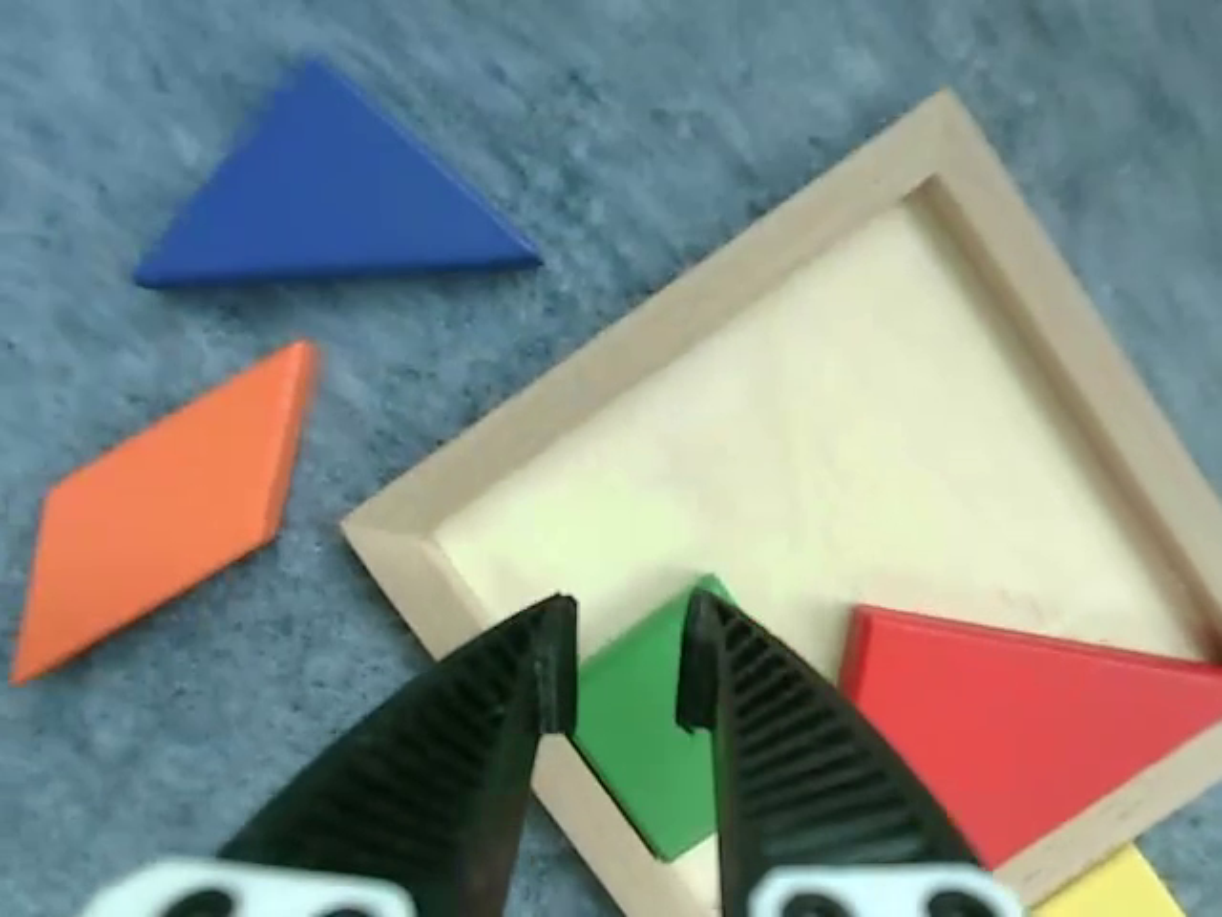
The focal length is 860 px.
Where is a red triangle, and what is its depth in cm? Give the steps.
Position in the image: (1012, 707)
Edge pixels: (1003, 865), (1041, 639)
Size in the image = √((1041 − 1003)² + (865 − 639)²) = 229 px
Actual size ≈ 3.9 cm
Distance = focal length × actual size ÷ size in the image = 860 × 3.9 ÷ 229 = 14.6 cm
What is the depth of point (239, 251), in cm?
13.7
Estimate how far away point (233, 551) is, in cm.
14.1
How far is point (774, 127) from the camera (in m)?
0.145
